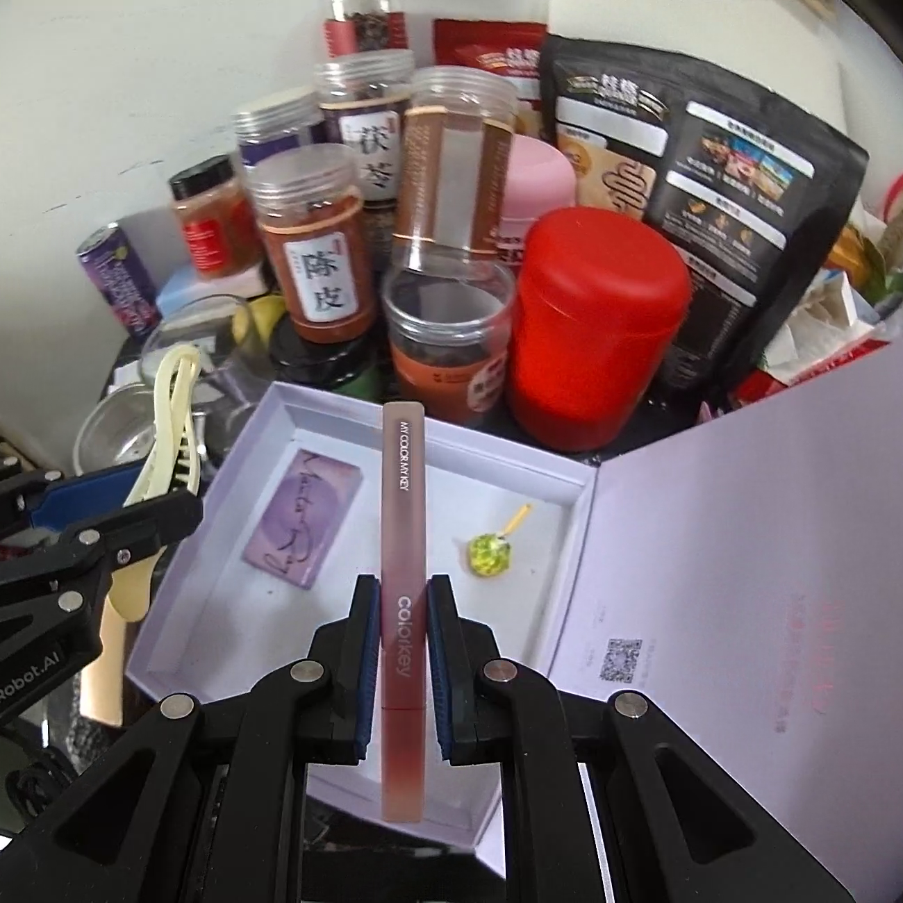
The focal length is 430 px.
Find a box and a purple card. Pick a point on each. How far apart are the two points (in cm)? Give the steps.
Box: pixel (246, 451), depth ≈ 27.5 cm
Purple card: pixel (299, 523), depth ≈ 27.4 cm
Difference in the image plane ≈ 6.0 cm
Depth difference = 27.5 - 27.4 = 0.1 cm
Distance = sqrt(difference in the image plane^2 + depth difference^2) = sqrt(6.0^2 + 0.1^2) = 6.0 cm
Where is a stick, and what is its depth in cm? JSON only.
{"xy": [490, 554], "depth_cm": 24.5}
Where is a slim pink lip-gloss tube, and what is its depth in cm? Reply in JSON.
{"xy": [403, 500], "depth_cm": 12.2}
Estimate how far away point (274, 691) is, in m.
0.069
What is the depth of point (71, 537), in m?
0.096
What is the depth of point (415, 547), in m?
0.117
